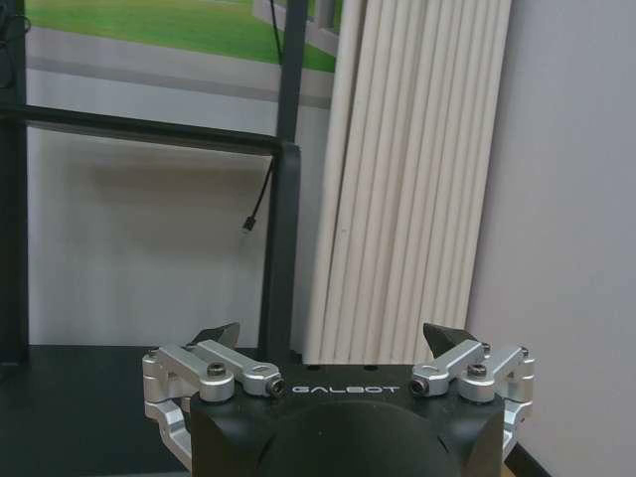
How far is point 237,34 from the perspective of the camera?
87.5 cm

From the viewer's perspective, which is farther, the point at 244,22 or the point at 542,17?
the point at 244,22

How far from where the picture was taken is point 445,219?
0.875 metres

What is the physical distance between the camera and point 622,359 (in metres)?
0.580

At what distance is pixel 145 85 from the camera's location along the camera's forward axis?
0.865m

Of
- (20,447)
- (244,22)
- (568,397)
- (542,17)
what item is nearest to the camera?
(20,447)

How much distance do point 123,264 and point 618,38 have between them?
1064 millimetres

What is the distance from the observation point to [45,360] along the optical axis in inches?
32.34

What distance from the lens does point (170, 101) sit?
0.880 m

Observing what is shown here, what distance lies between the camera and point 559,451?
2.219ft

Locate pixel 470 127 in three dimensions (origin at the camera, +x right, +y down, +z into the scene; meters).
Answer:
(0.347, -0.250, 0.848)

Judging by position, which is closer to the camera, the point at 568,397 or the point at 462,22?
the point at 568,397

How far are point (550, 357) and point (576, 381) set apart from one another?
0.064 m

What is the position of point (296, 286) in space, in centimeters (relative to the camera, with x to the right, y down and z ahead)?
(-3.9, 11.3, 98.4)

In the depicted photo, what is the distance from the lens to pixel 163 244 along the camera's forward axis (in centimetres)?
93.6

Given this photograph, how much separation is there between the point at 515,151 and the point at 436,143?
168 mm

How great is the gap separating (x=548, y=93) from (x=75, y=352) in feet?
3.722

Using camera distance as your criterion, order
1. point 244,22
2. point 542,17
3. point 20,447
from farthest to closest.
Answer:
point 244,22 → point 542,17 → point 20,447

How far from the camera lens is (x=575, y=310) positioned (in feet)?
2.173

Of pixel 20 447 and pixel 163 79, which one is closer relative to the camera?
pixel 20 447

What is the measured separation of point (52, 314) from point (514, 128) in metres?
1.140

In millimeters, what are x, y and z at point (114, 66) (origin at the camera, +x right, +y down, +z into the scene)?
(-434, -387, 848)

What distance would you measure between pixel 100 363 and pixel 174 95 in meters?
0.613
